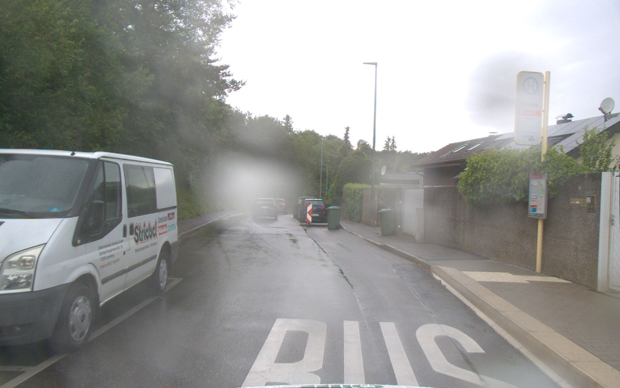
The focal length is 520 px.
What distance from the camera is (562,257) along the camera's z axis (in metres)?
9.54

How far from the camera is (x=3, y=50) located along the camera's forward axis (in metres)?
8.90

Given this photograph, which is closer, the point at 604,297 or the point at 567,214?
the point at 604,297

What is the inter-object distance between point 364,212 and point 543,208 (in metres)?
19.6

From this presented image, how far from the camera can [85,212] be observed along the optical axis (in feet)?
16.5

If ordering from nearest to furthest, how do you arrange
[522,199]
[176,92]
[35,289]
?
1. [35,289]
2. [522,199]
3. [176,92]

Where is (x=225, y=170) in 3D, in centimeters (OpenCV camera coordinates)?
(-971, -211, 5682)

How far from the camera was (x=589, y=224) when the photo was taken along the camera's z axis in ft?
28.8

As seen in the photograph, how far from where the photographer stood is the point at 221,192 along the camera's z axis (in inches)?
2195

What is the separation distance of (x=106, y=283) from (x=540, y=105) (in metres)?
8.19

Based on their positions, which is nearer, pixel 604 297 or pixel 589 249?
pixel 604 297

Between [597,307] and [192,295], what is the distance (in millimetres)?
5682

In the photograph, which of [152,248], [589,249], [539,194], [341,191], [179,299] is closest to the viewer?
[152,248]

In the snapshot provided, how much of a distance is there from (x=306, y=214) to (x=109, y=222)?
22.1 m

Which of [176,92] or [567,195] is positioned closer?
[567,195]

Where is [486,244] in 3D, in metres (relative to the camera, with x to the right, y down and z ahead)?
(4.24, 1.27, 12.88)

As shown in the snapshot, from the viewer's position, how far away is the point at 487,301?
7263 millimetres

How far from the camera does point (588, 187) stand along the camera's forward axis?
883 centimetres

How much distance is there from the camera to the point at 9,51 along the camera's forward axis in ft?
29.7

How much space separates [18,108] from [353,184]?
2435 cm

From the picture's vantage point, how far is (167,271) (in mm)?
7972

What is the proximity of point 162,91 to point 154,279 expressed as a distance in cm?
1712

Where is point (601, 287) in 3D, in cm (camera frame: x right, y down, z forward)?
(461, 148, 841)
